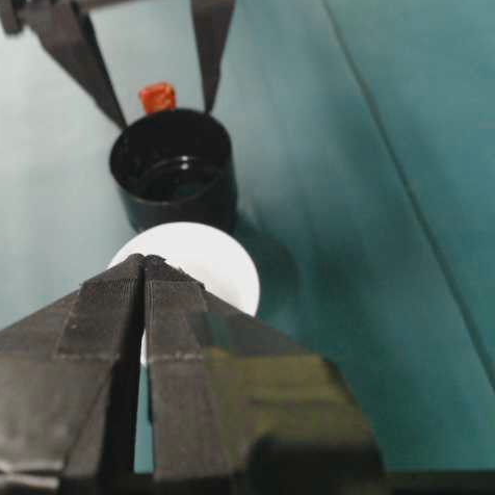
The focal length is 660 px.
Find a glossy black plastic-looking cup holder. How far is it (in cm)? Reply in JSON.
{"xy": [170, 161], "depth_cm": 42.2}
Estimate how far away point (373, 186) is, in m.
0.418
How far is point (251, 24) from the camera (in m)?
0.524
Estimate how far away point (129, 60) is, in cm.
52.4
